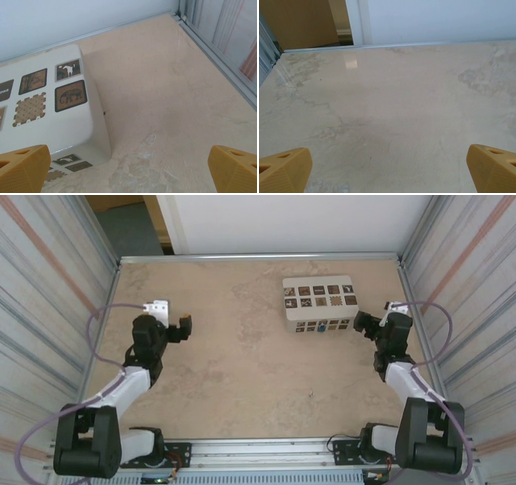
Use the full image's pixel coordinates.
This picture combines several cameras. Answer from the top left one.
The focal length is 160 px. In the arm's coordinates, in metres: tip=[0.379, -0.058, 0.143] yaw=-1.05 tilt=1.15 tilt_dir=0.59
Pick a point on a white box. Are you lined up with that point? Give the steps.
White box: at (52, 105)
Going straight down, the gripper lands at: (145, 188)
Error right in the image ≈ -0.099 m
Error up in the image ≈ 0.075 m
Image right, in the arm's axes = (cos(yaw), sin(yaw)) = (cos(-1.05), sin(-1.05)) = (0.498, -0.867)
Image up, in the arm's axes = (-sin(yaw), cos(yaw)) = (0.867, 0.498)
Move = error right · image right + error up · image up = -0.099 · (0.498, -0.867) + 0.075 · (0.867, 0.498) = (0.016, 0.123) m
Target = tip + move = (0.379, -0.058) + (0.016, 0.123) = (0.395, 0.065) m
Distance to move = √(0.016² + 0.123²) = 0.124 m
Lined up (within 0.02 m)? 0.124 ≥ 0.02, so no
